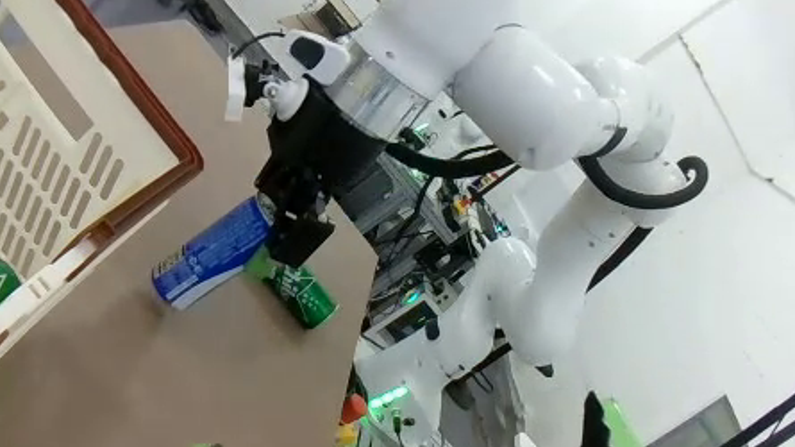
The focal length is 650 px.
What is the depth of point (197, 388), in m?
0.59
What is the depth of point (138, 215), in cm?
31.9
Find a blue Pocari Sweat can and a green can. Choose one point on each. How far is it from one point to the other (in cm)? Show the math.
Blue Pocari Sweat can: pixel (215, 256), depth ≈ 57.8 cm
Green can: pixel (297, 288), depth ≈ 82.7 cm
Offset in the image plane ≈ 6.2 cm
Depth offset = 82.7 - 57.8 = 24.9 cm
Straight-line distance = sqrt(offset in the image plane^2 + depth offset^2) = sqrt(6.2^2 + 24.9^2) = 25.7 cm
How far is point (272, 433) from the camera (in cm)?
64.7
